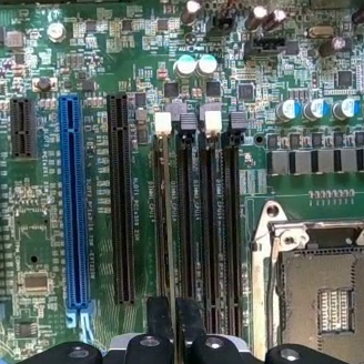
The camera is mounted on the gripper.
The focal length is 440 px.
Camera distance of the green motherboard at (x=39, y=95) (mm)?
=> 189 mm
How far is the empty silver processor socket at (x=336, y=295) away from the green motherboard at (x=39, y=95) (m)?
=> 0.163 m
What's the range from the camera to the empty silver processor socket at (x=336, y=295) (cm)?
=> 20.8 cm
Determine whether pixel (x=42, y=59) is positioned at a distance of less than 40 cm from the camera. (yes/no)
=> Yes
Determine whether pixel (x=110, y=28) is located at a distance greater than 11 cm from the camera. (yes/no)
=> Yes
